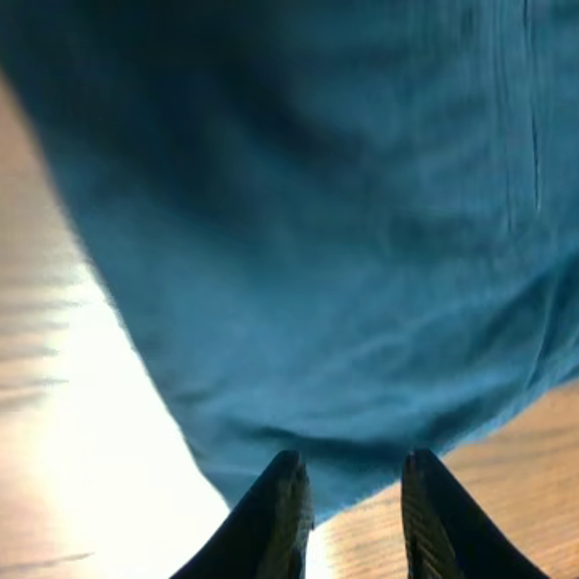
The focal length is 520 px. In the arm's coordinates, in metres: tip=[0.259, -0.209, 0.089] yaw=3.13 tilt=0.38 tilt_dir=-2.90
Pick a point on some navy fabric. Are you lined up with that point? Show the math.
Navy fabric: pixel (404, 193)
Spot straight below the gripper: (251, 294)
Gap right in the picture: about 0.059 m
Gap up in the picture: about 0.031 m
Picture right, in the arm's axes = (cos(yaw), sin(yaw)) = (cos(3.13), sin(3.13)) = (-1.000, 0.012)
Picture up, in the arm's axes = (-sin(yaw), cos(yaw)) = (-0.012, -1.000)
Move = gap right * picture right + gap up * picture up = 0.059 * (-1.000, 0.012) + 0.031 * (-0.012, -1.000) = (-0.059, -0.030) m
Goal = tip + move = (0.259, -0.209) + (-0.059, -0.030) = (0.200, -0.239) m
Distance to move = sqrt((-0.059)^2 + (-0.030)^2) = 0.066 m
Lined up (within 0.02 m)? 0.066 >= 0.02, so no
